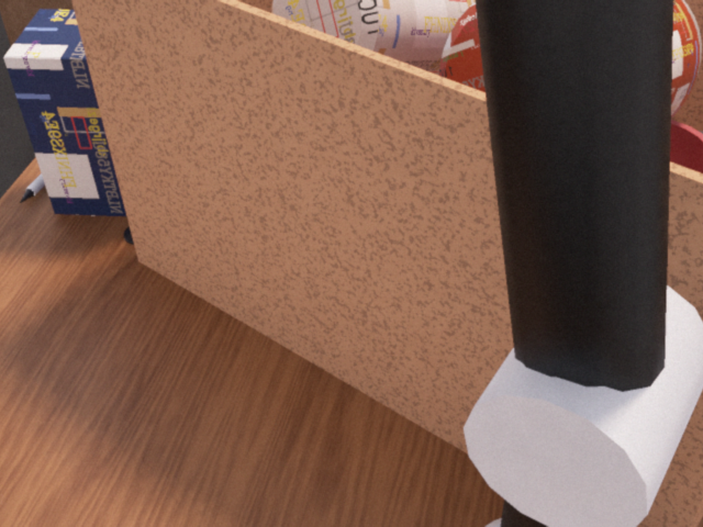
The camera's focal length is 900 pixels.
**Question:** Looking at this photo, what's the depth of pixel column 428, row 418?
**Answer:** 491 mm

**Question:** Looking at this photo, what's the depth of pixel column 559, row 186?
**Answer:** 227 mm

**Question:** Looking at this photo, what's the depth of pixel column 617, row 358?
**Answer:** 260 mm

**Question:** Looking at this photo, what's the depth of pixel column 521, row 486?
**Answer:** 296 mm

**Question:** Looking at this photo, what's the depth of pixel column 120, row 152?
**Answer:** 543 mm

